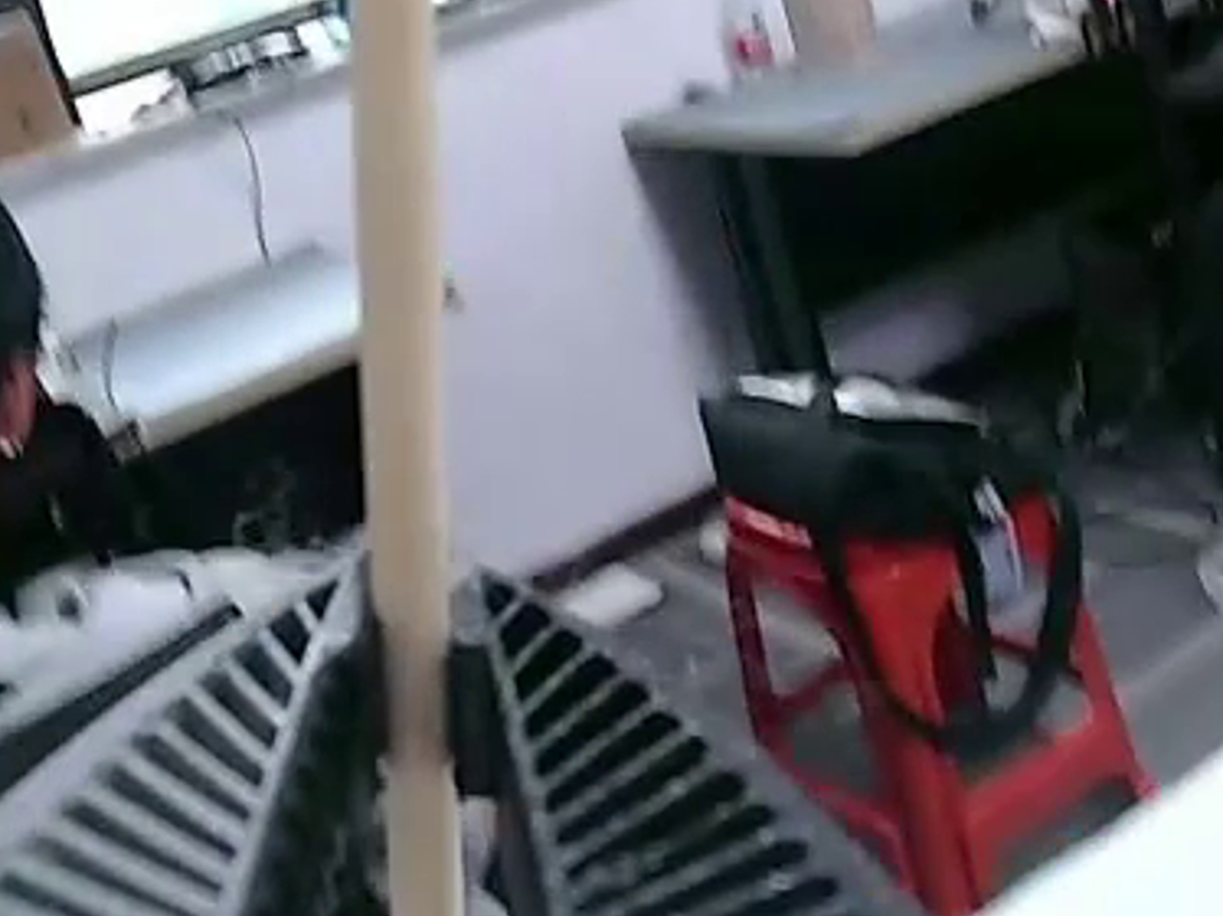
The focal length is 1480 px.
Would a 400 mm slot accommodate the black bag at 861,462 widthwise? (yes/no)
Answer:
Yes.
